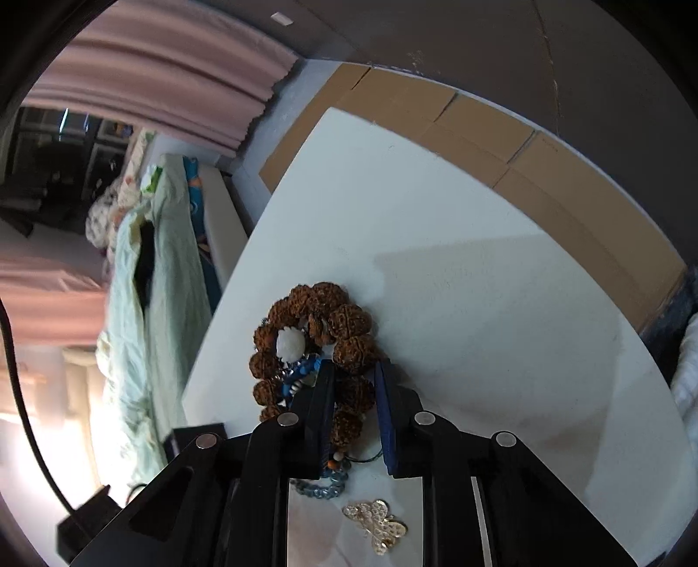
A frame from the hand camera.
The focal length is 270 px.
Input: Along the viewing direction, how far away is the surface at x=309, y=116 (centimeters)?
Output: 93.7 centimeters
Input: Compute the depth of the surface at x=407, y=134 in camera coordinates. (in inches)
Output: 25.1 inches
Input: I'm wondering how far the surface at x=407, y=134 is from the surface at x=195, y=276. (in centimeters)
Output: 68.3 centimeters
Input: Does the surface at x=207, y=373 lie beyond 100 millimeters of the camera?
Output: Yep
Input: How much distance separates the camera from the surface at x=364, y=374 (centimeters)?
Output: 12.5 centimeters
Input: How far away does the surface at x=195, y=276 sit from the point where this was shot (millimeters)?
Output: 587 millimeters
